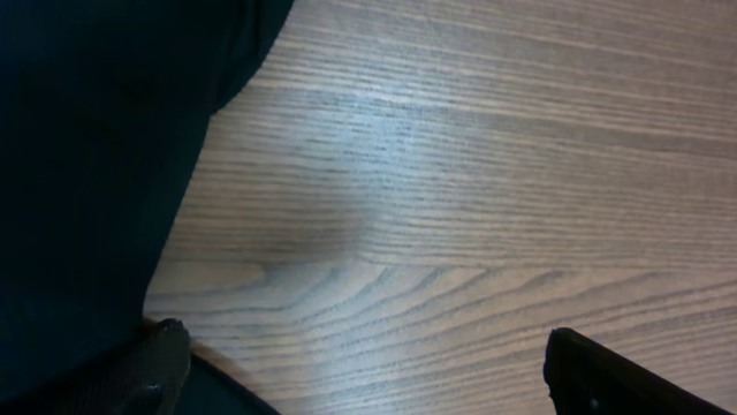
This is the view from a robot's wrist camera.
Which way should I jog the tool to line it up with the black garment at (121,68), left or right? left
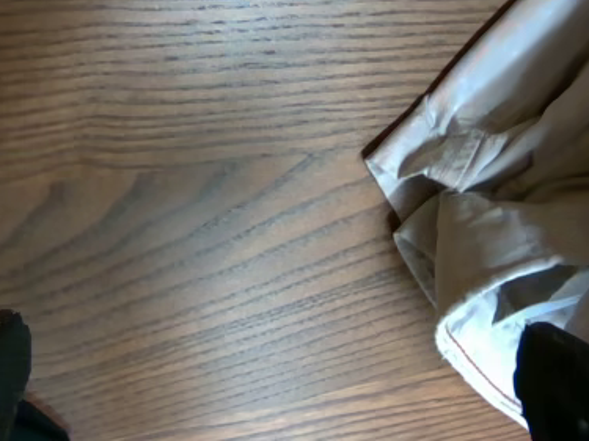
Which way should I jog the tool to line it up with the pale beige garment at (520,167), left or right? right
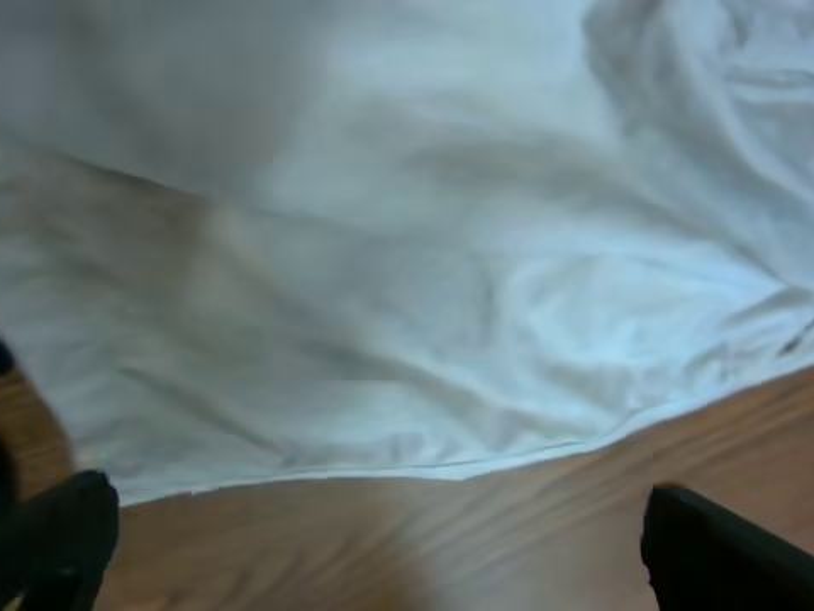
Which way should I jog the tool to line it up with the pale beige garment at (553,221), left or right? right
